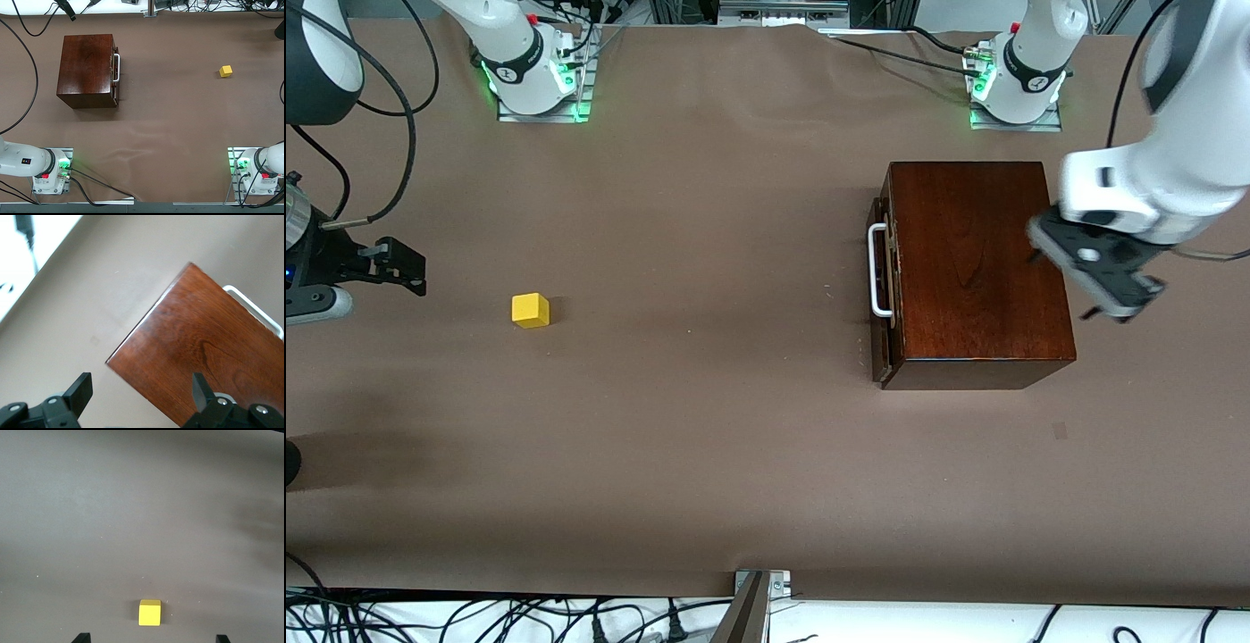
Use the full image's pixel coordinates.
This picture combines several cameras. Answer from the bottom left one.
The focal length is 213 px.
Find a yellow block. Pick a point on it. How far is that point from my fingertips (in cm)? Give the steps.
Where the fingertips would meet: pixel (155, 639), depth ≈ 16.4 cm
Yellow block: pixel (149, 613), depth ≈ 48.9 cm
Forward = object depth − fingertip depth = 48.9 − 16.4 = 32.5 cm
Right of the fingertips ≈ -3.5 cm
Down from the fingertips ≈ 5.6 cm
Total distance = √(forward² + right² + down²) = √(32.5² + (-3.5)² + 5.6²) = 33.2 cm
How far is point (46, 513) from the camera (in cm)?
51.5
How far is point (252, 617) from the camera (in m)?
0.546
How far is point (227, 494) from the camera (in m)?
0.514
